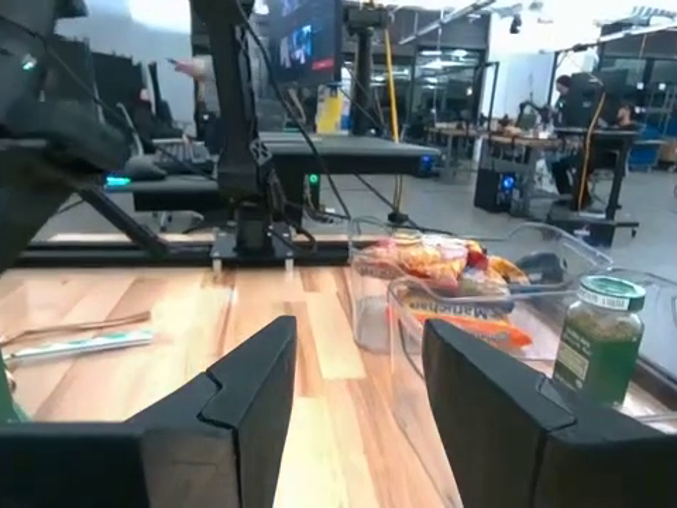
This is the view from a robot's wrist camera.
The lateral shift required before the jaws line up with the green lid at (612, 294) is 7.6 in right.
From where the picture was taken, the green lid at (612, 294) is about 12.6 in away.
To be level with the spice jar at (602, 323), the gripper must still advance 7.6 in.
Relative to my fingers, the spice jar at (602, 323) is on my right.
